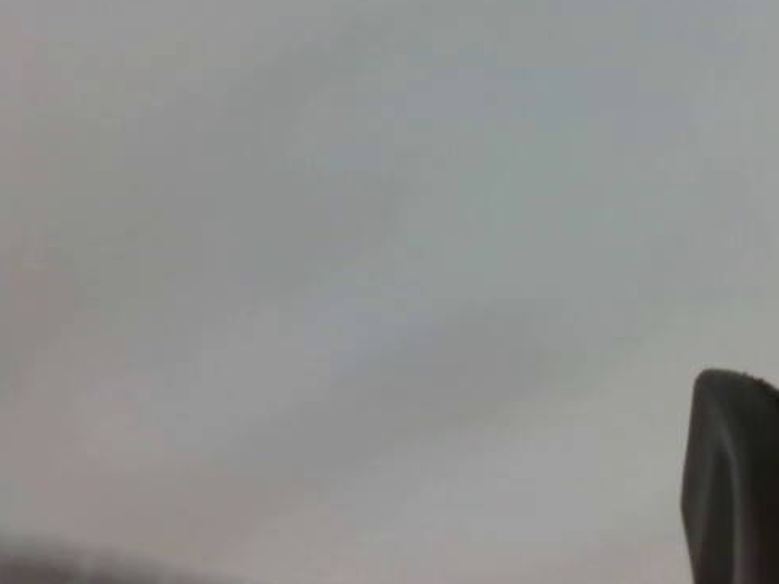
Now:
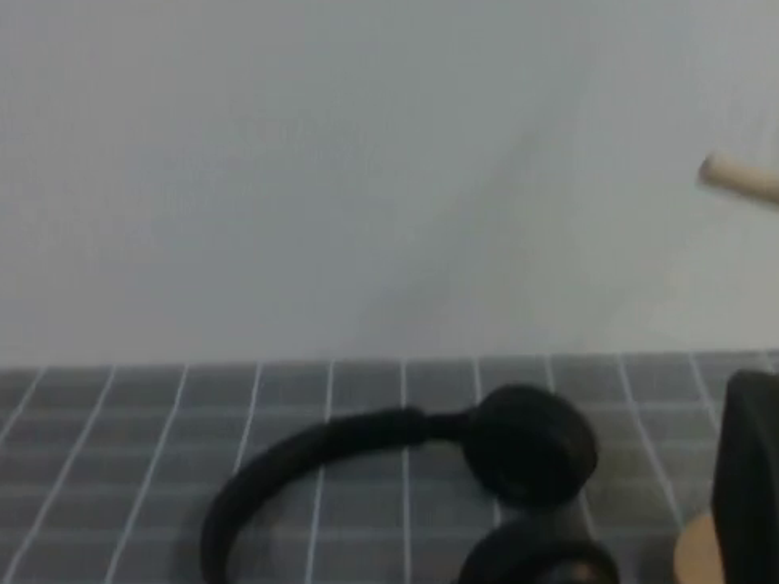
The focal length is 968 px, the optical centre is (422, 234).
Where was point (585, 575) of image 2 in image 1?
out of view
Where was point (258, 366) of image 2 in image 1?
out of view
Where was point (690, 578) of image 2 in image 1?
out of view
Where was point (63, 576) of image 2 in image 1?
out of view
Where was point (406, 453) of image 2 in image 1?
out of view
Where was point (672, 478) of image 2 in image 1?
out of view
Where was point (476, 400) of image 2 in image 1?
out of view
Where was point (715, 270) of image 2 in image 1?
out of view
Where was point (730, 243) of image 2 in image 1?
out of view
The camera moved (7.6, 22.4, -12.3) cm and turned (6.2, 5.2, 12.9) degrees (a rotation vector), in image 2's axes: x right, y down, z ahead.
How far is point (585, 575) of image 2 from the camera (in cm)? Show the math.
Same point in image 1: out of view, so can't triangulate
Depth by eye ≈ 40.7 cm
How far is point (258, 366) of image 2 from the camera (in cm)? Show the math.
Same point in image 1: out of view, so can't triangulate
Depth by eye ≈ 67.4 cm
